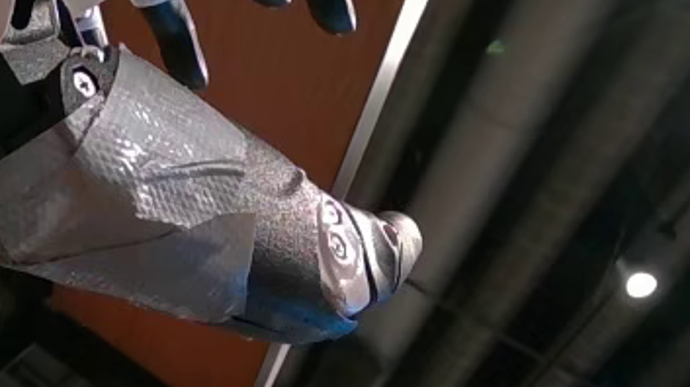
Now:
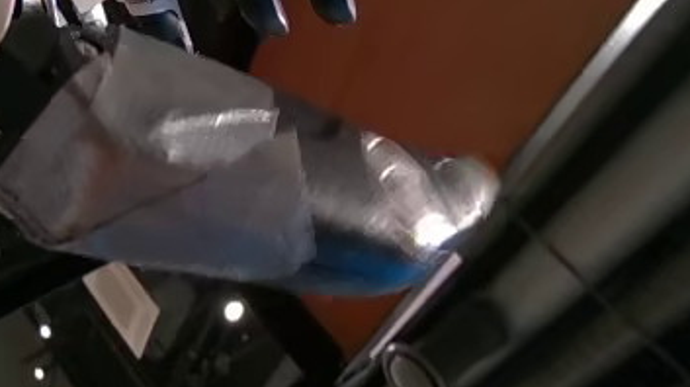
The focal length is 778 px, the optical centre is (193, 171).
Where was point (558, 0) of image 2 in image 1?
[327, 47]
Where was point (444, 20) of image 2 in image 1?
[235, 85]
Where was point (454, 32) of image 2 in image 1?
[246, 94]
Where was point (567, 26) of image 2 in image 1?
[341, 68]
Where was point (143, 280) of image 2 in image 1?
out of view
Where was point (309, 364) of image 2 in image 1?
out of view
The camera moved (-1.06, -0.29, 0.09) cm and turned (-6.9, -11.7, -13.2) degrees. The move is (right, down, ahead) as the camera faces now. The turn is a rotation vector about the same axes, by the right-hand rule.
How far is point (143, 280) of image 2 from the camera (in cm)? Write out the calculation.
In image 1: out of view, so can't triangulate
Depth by eye ≈ 578.7 cm
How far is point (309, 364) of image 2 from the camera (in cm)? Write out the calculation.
In image 1: out of view, so can't triangulate
Depth by eye ≈ 85.6 cm
